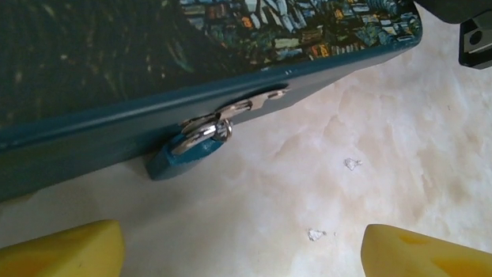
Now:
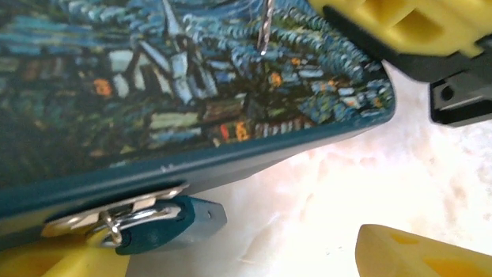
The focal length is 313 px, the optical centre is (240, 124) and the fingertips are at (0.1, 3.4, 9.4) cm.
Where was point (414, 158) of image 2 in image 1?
[431, 102]
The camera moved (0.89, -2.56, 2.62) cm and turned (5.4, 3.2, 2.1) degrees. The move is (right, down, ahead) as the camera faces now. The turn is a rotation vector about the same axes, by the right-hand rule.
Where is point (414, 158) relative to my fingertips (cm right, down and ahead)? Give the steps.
Match in image 1: (431, 102)
Lens distortion: small
With the camera's turn undone = (431, 102) rotated by (-5.4, -3.2, -2.1) degrees = (407, 125)
Shift in y = 125 - 158 = -33 px
Pixels from centre = 125 - 124 = 1 px
Depth = (focal length * move down - pixels from centre * move ahead) / shift = (313 * (-2.56) - 1 * 2.62) / (-33) = (-801.28 - 2.62) / (-33) = -803.9 / (-33) = 24.4 cm
Right of the camera = (x - centre x) * depth / focal length = (414 - 240) * 24.4 / 313 = 13.6 cm
Down from the camera = (y - centre y) * depth / focal length = (158 - 124) * 24.4 / 313 = 2.7 cm
Offset = (right, down, depth) - fingertips = (13.6, 2.7, 24.4) - (0.1, 3.4, 9.4) = (13.5, -0.7, 15.0) cm
Would closing now pinch that exact spot? no
